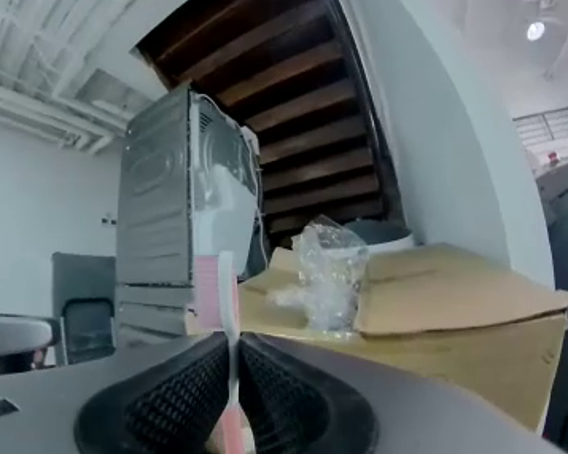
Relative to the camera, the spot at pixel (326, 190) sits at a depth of 218 cm.
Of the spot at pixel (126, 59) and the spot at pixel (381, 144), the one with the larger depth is the spot at pixel (381, 144).
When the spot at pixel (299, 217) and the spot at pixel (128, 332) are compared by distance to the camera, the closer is the spot at pixel (128, 332).
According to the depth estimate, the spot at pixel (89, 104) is 146 cm from the camera.
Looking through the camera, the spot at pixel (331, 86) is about 152 cm away.
